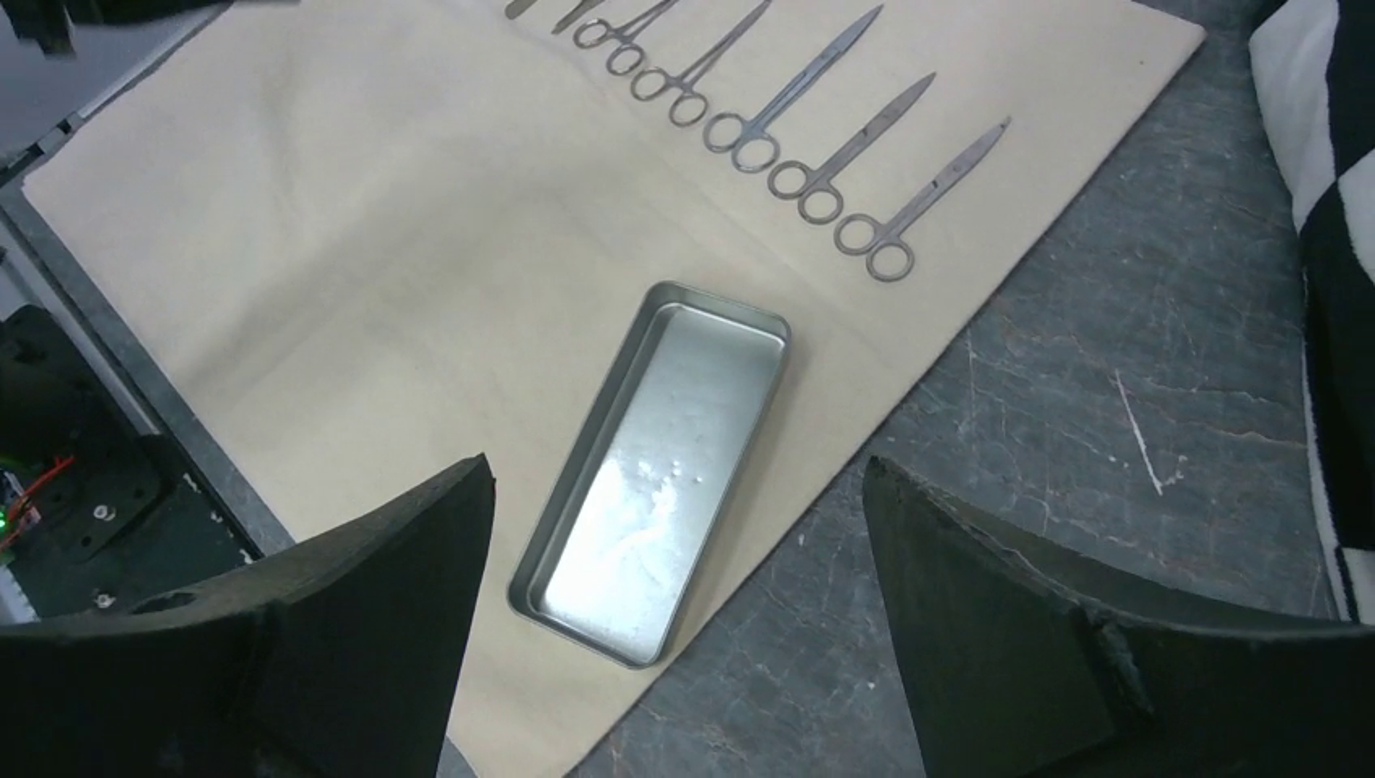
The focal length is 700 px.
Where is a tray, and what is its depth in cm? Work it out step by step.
Pixel: (646, 478)
Edge pixels: (577, 641), (722, 300)
Apparent size = √((722 − 577)² + (641 − 300)²) = 371 px
Actual size ≈ 20.9 cm
Distance from the camera = focal length × actual size / apparent size = 700 × 20.9 / 371 = 39.4 cm
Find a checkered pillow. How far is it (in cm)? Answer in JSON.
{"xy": [1315, 136], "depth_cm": 33.7}
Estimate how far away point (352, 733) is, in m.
0.086
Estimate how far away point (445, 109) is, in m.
0.501
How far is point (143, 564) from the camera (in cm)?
42.0
